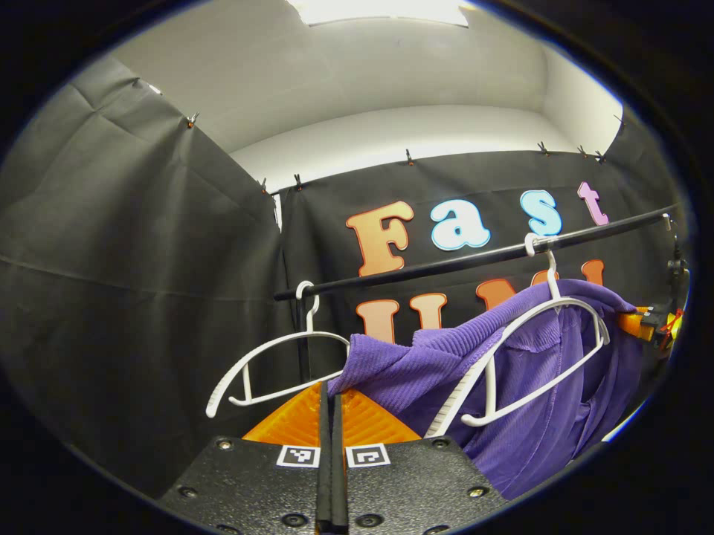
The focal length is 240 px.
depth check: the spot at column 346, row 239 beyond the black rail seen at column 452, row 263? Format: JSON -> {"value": true}
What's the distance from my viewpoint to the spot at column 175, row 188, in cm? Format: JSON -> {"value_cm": 44.4}
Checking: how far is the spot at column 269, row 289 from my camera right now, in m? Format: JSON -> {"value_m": 0.792}
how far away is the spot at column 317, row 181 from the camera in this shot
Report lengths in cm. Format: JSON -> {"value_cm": 103.8}
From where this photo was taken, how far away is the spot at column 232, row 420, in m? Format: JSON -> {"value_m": 0.426}
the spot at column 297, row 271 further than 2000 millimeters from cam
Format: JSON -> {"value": false}
